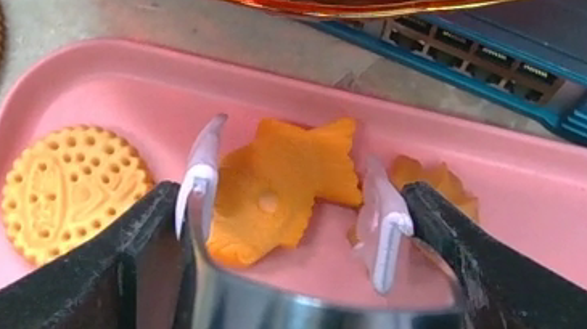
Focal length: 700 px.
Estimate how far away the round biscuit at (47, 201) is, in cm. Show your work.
Physical span ≈ 4.6 cm
Endpoints: (5, 235), (125, 139)
Span in the image = √((125 − 5)² + (235 − 139)²) = 154 px
Depth = focal length × physical span ÷ span in the image = 700 × 4.6 ÷ 154 = 20.9 cm
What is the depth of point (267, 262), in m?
0.217
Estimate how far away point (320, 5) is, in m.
0.164
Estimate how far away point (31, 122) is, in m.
0.235
